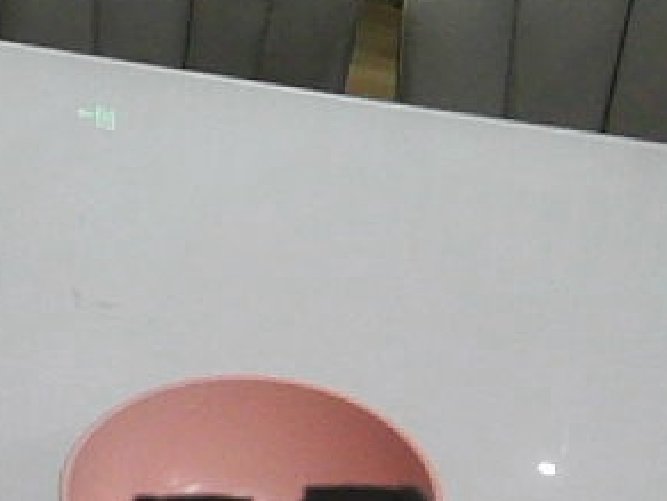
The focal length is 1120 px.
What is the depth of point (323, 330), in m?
0.611
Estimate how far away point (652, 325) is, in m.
0.636
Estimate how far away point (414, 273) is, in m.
0.676
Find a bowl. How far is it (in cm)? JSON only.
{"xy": [247, 467], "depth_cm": 46.2}
